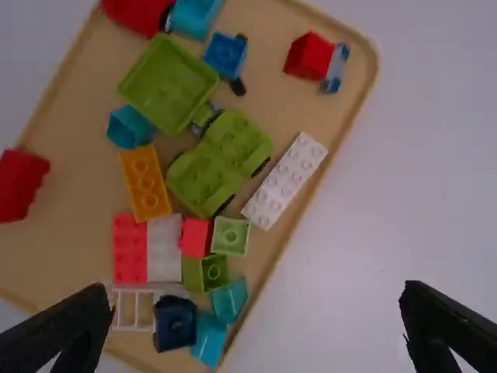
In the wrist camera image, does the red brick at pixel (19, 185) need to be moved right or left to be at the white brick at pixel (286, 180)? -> Right.
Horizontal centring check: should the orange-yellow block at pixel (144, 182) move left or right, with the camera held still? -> Right.
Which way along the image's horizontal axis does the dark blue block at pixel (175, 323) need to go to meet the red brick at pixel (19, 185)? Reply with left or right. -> Left.
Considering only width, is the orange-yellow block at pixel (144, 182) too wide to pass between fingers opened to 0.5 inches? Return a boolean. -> True
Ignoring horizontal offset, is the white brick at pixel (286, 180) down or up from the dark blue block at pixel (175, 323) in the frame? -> Up.
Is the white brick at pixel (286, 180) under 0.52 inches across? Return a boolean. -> False
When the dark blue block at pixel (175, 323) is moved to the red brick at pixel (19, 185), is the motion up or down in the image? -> Up.
